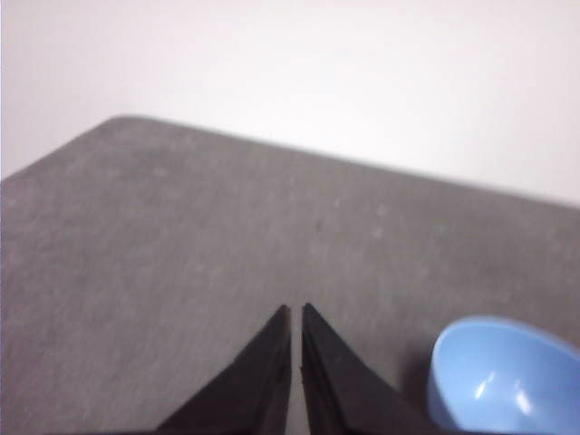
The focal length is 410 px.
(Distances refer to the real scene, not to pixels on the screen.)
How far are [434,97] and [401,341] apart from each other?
48.5 centimetres

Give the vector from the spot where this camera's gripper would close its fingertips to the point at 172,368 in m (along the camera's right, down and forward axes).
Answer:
(-0.082, 0.069, 0.148)

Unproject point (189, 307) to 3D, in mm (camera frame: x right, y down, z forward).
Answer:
(-84, 71, 326)

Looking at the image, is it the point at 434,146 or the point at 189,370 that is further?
the point at 434,146

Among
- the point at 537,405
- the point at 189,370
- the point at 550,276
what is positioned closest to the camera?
the point at 189,370

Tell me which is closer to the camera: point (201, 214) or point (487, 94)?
point (201, 214)

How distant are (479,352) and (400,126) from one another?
0.490m

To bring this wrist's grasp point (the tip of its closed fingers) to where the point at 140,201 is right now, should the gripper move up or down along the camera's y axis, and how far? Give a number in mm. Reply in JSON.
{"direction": "up", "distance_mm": 48}

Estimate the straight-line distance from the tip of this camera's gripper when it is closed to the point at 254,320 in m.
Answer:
0.213

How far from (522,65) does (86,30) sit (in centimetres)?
69.9

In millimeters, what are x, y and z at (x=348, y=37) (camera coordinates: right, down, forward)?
(82, -286, 653)

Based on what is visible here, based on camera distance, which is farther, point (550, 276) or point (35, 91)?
point (35, 91)

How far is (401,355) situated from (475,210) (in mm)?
405

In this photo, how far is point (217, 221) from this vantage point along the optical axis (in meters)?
0.456

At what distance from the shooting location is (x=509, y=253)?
54.4cm

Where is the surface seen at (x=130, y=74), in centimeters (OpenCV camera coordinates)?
(-27.5, -23.6, 68.2)

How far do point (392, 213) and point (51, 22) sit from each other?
608 mm

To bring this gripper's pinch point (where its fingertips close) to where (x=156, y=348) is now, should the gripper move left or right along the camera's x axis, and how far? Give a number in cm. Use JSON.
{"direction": "left", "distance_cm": 9.7}

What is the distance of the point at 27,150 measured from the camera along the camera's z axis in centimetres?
74.4

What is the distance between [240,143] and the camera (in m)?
0.718

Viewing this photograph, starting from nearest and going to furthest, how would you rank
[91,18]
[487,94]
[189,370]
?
[189,370] < [91,18] < [487,94]

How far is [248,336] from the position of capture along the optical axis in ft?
1.019

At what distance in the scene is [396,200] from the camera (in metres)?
0.630

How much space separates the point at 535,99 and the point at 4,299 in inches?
30.27

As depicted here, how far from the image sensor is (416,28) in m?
0.646

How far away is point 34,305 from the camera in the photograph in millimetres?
294

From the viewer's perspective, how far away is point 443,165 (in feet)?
2.449
